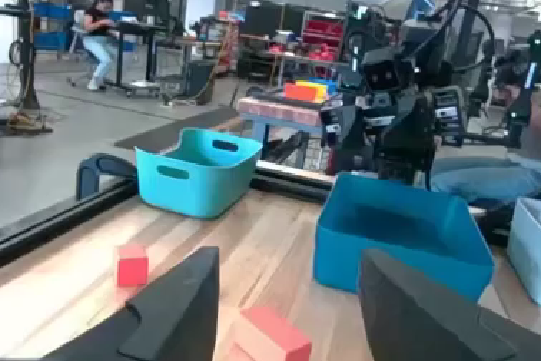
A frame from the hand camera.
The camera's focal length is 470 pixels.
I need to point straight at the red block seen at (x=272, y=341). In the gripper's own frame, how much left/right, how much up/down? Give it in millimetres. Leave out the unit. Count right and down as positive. 3, 172
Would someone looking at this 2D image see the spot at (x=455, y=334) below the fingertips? yes
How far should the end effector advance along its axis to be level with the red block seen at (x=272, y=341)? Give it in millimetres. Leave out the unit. 194
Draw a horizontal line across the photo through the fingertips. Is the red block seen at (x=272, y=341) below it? yes
